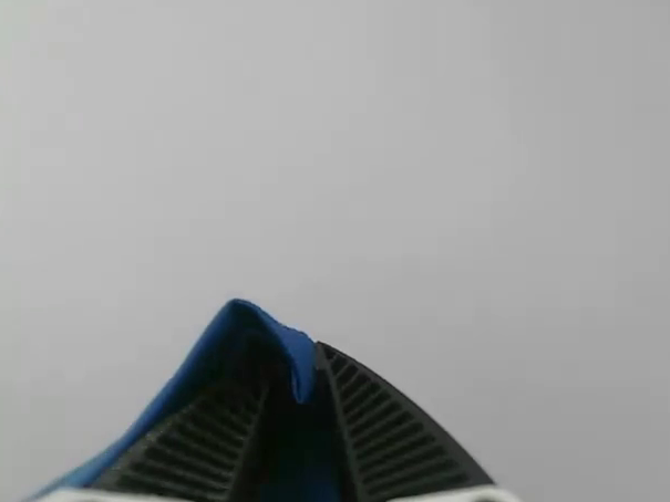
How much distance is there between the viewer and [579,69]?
0.321 m

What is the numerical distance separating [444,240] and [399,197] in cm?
3.7

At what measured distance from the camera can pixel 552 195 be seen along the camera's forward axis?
11.87 inches

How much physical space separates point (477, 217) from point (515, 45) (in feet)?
0.387

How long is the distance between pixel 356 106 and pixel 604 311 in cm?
18.6

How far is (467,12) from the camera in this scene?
32.7 centimetres

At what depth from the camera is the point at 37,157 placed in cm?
29.7

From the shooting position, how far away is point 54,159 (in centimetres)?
29.7

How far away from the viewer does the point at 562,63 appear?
0.322 m

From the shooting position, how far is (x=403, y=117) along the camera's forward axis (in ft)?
1.013

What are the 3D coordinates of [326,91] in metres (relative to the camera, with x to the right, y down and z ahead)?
(-0.005, -0.099, 0.311)

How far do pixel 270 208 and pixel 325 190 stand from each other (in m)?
0.034

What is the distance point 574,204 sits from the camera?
301 mm

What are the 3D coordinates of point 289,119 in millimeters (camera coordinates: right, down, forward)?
(-28, -80, 306)

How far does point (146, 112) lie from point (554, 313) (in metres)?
0.266

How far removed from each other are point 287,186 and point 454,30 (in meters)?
0.149

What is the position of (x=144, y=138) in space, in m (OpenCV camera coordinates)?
(-0.114, -0.068, 0.301)

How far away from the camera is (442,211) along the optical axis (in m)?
0.297
